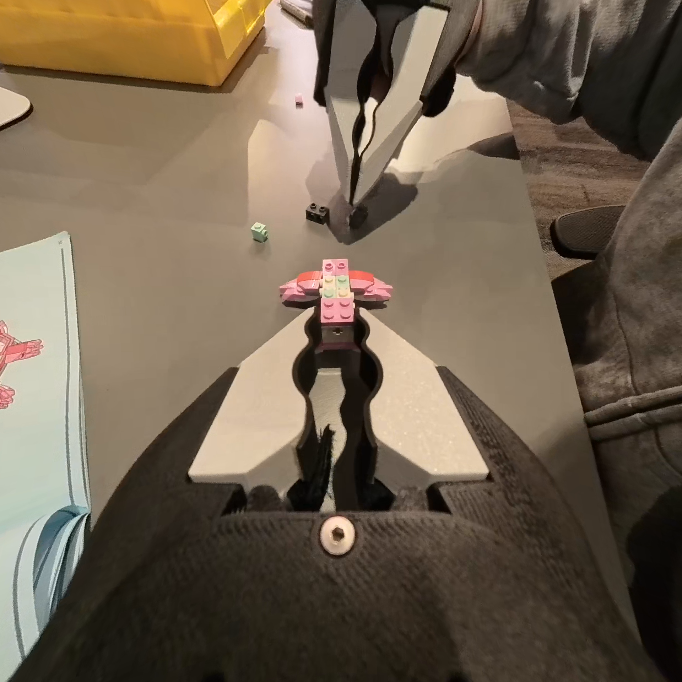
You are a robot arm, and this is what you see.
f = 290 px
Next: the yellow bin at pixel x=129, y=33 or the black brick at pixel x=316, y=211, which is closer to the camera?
Pretty sure it's the black brick.
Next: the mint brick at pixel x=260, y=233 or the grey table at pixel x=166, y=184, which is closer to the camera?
Pretty sure it's the mint brick.
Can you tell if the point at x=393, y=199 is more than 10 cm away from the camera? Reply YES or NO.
YES
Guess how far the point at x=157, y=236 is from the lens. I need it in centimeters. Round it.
It's roughly 22 cm from the lens.
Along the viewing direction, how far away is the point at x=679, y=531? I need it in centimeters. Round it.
The depth is 12 cm.
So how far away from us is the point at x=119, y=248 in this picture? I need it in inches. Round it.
It's 8 in away.
